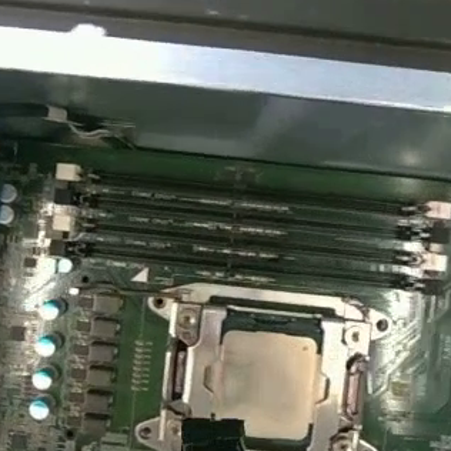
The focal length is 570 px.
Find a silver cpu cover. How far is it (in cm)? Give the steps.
Location: (274, 361)
Endpoints: (166, 371), (365, 391)
Span in pixels = √((365 − 166)² + (391 − 371)²) = 200 px
Actual span ≈ 8.2 cm
Depth = focal length × actual span / span in pixels = 570 × 8.2 / 200 = 23.4 cm
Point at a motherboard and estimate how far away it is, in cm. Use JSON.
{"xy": [398, 333], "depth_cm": 23.8}
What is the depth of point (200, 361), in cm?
23.2
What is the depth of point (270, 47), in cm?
9.0
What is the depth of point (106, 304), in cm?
23.3
